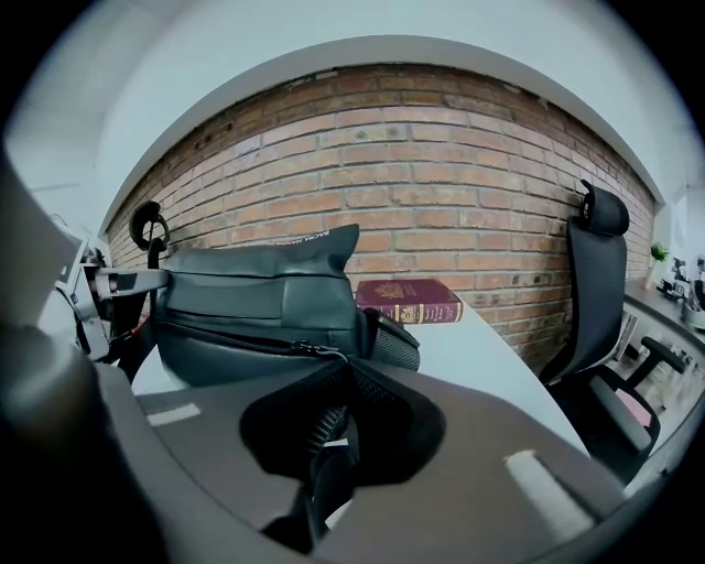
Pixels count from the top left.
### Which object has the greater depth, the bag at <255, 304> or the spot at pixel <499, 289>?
The spot at pixel <499, 289> is the farther one.

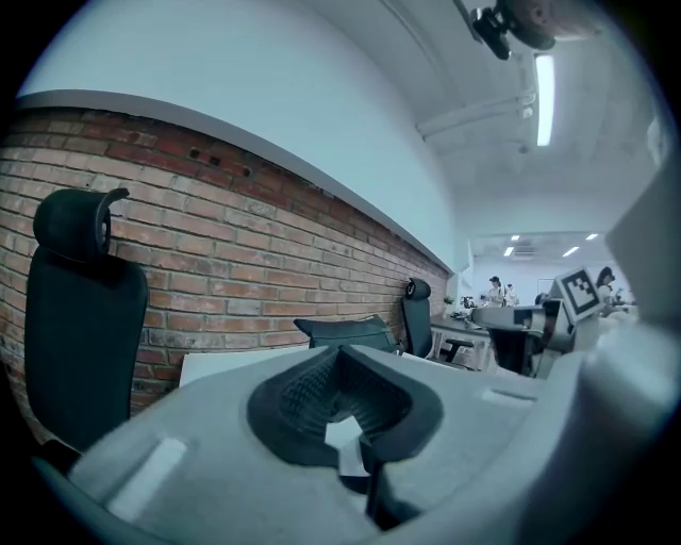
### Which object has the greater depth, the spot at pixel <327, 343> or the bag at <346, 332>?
The bag at <346, 332> is the farther one.

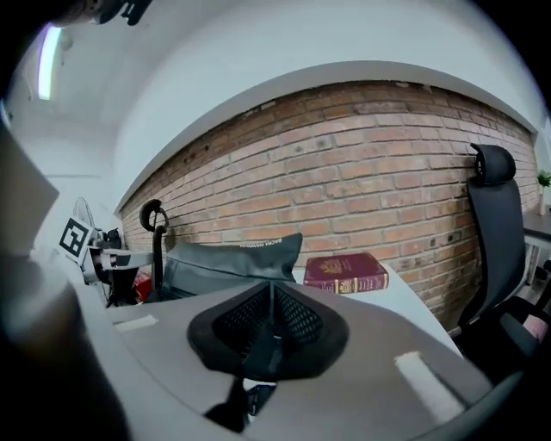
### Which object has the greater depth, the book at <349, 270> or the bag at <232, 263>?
The book is the farther one.

